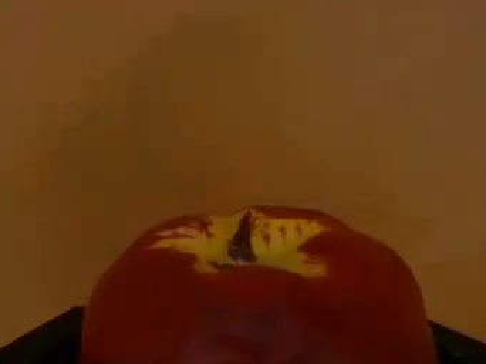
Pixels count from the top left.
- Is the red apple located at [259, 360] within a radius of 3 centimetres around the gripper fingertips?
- no
